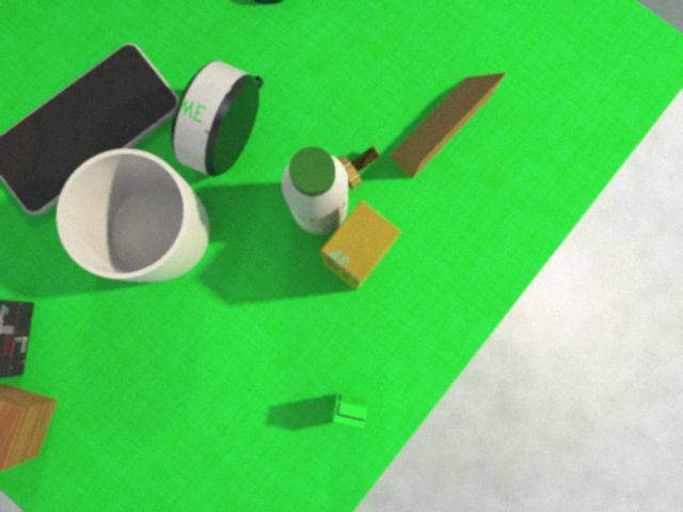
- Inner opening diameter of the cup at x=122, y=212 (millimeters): 86
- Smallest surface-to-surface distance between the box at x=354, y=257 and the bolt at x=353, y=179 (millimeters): 28
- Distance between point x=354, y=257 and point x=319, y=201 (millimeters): 45
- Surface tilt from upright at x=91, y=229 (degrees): 3
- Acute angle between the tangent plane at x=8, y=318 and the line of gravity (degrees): 90
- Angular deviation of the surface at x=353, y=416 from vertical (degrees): 90
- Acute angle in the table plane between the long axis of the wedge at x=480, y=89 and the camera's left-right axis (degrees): 47
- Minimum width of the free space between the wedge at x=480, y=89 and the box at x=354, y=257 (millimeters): 61
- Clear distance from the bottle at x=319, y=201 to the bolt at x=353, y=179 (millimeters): 7
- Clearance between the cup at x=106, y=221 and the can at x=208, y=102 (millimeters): 9
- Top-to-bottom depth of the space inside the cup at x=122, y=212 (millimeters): 76
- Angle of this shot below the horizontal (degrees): 83
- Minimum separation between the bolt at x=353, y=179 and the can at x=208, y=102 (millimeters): 76
